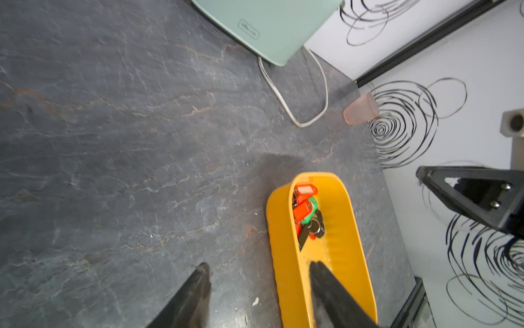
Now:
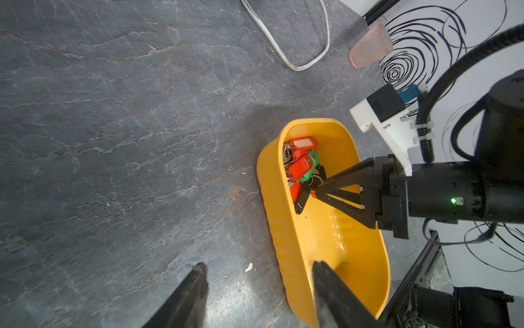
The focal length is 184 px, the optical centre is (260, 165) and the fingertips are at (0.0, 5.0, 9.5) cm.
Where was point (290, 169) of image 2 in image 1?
[293, 212]
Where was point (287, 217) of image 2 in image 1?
[292, 251]
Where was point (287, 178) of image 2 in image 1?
[293, 218]
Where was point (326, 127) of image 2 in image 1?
[327, 180]
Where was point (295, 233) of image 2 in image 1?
[298, 266]
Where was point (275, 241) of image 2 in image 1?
[277, 277]
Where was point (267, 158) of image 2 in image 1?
[276, 200]
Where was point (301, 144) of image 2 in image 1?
[303, 191]
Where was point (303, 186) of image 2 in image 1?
[303, 228]
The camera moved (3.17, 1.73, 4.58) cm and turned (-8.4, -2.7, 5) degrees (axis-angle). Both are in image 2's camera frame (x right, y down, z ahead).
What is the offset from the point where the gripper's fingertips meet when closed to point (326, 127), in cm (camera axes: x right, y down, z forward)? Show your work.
In image 1: (327, 180)
Lens distortion: small, but non-square pixels can throw off triangulation
Depth by eye ≈ 26.7 cm
Right of the camera ≈ 9.7 cm
Down from the camera ≈ -5.2 cm
Offset = (right, down, depth) − fingertips = (9.7, -5.2, 26.7) − (0.0, 5.0, 9.5) = (9.7, -10.2, 17.2) cm
Is that point where the fingertips would close? no
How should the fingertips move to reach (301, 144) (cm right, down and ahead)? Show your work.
In image 1: (303, 191)
Lens distortion: small, but non-square pixels can throw off triangulation
Depth by eye ≈ 27.6 cm
Right of the camera ≈ 6.1 cm
Down from the camera ≈ -2.9 cm
Offset = (right, down, depth) − fingertips = (6.1, -2.9, 27.6) − (0.0, 5.0, 9.5) = (6.1, -7.9, 18.1) cm
Is that point where the fingertips would close? no
